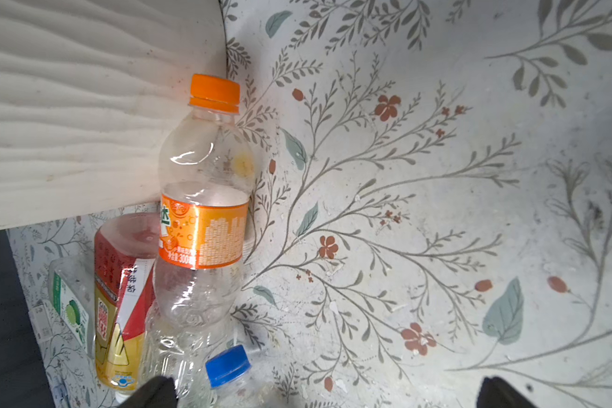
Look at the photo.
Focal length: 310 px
[request] Which vertical rule-of-thirds line is the orange cap @ x=214, y=92 nearer to: right or left?
(A) right
(B) left
[reply] (B) left
[request] A vertical line starts at the photo's centre and slides sideways. To cross the orange cap @ x=214, y=92 before reaching a side edge, which way should it slide, left or right?
(A) left
(B) right
[reply] (A) left
